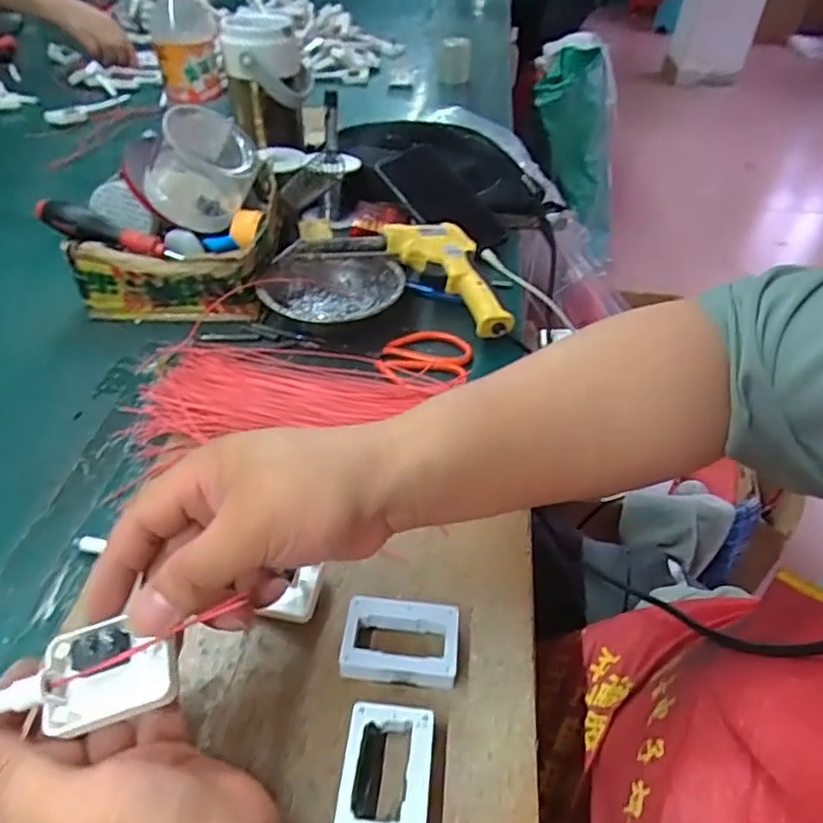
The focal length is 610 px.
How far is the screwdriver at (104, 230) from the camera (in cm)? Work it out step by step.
Opposite edges: (37, 202), (181, 259)
Real span across the line of sight ~ 13.5 cm
Span in pixels = sqrt((181 - 37)**2 + (259 - 202)**2) = 155 px
Distance from the camera = focal length * real span / span in pixels = 610 * 13.5 / 155 = 53.1 cm
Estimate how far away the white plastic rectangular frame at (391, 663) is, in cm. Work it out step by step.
Opposite edges: (343, 635), (458, 648)
Real span across the line of sight ~ 6.3 cm
Span in pixels = sqrt((458 - 343)**2 + (648 - 635)**2) = 116 px
Distance from the camera = focal length * real span / span in pixels = 610 * 6.3 / 116 = 33.1 cm
